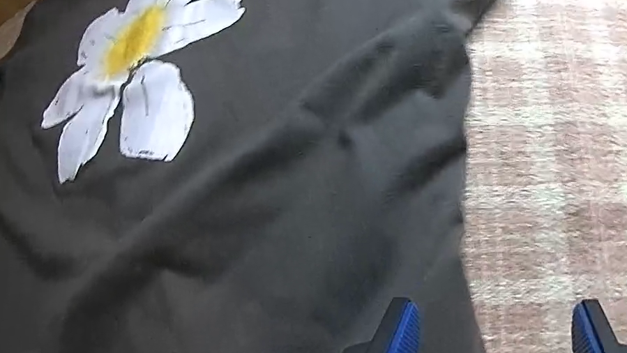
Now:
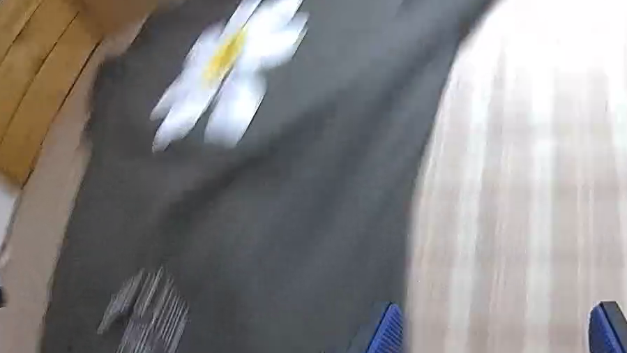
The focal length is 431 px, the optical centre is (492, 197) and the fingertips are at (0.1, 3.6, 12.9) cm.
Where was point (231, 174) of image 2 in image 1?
[181, 203]
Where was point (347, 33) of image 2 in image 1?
[314, 14]
